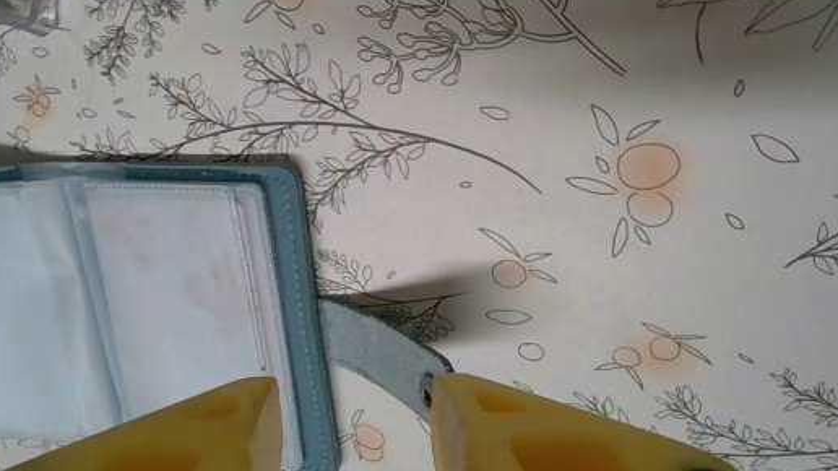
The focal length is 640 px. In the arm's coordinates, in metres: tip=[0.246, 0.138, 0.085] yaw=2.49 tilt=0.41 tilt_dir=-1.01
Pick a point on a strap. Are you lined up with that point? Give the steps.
Strap: pixel (364, 345)
Going straight down, the gripper lands at: (464, 220)
Error right in the picture ≈ -0.024 m
Error up in the picture ≈ -0.039 m
Picture right, in the arm's axes = (cos(yaw), sin(yaw)) = (cos(2.49), sin(2.49)) = (-0.795, 0.606)
Picture up, in the arm's axes = (-sin(yaw), cos(yaw)) = (-0.606, -0.795)
Move = error right * picture right + error up * picture up = -0.024 * (-0.795, 0.606) + (-0.039) * (-0.606, -0.795) = (0.043, 0.016) m
Target = tip + move = (0.246, 0.138) + (0.043, 0.016) = (0.289, 0.154) m
Distance to move = sqrt(0.043^2 + 0.016^2) = 0.046 m
Lined up (within 0.02 m)? 0.046 >= 0.02, so no
